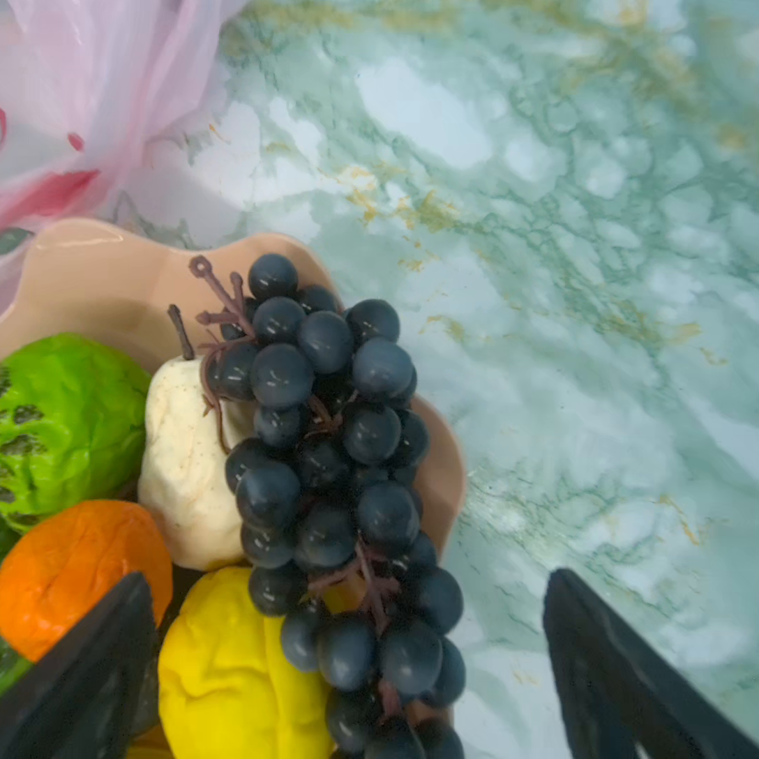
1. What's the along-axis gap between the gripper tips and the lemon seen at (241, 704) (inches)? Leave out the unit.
0.9
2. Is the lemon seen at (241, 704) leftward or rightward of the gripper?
left
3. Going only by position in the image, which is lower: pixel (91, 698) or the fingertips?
pixel (91, 698)
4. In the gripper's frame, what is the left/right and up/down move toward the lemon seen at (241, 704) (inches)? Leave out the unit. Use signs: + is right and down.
(-1.2, 3.3)
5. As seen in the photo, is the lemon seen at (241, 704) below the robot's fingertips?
yes
